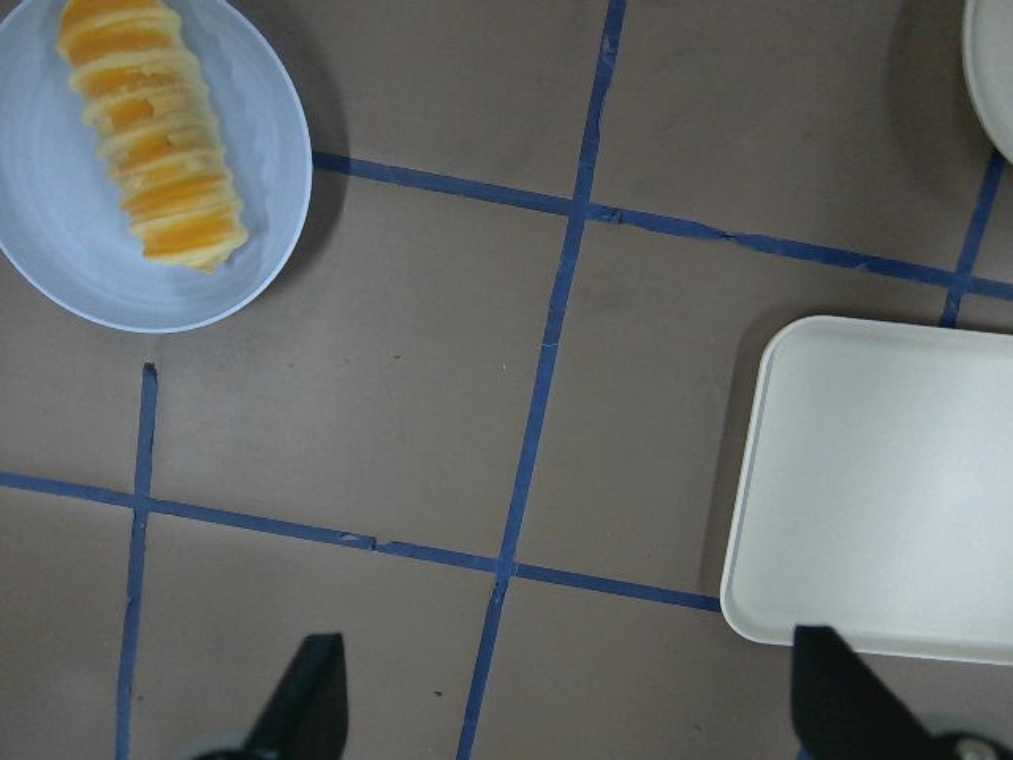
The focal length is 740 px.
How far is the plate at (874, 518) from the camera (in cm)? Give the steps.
Physical span ≈ 22.3 cm
Edges: (864, 650), (894, 325)
Span in the image = sqrt((894 - 864)^2 + (650 - 325)^2) = 326 px
Depth = focal length * physical span / span in the image = 740 * 22.3 / 326 = 50.6 cm
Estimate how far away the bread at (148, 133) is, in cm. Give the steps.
Physical span ≈ 6.4 cm
Edges: (98, 153), (211, 109)
Span in the image = sqrt((211 - 98)^2 + (153 - 109)^2) = 121 px
Depth = focal length * physical span / span in the image = 740 * 6.4 / 121 = 39.1 cm
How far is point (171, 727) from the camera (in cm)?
52.8
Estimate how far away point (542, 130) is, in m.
0.43
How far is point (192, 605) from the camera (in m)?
0.51
